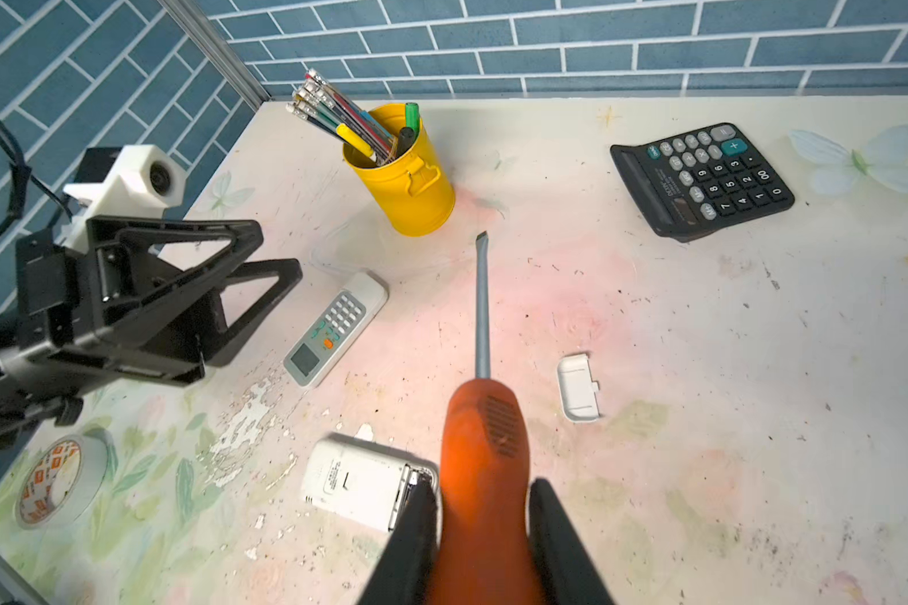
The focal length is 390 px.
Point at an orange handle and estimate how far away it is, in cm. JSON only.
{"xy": [485, 570], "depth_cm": 6.8}
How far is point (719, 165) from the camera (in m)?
0.40
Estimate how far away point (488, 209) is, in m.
0.48
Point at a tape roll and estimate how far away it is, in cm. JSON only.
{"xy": [61, 487], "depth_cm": 44.3}
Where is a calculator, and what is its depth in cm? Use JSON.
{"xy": [703, 182], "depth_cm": 39.5}
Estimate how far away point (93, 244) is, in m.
0.20
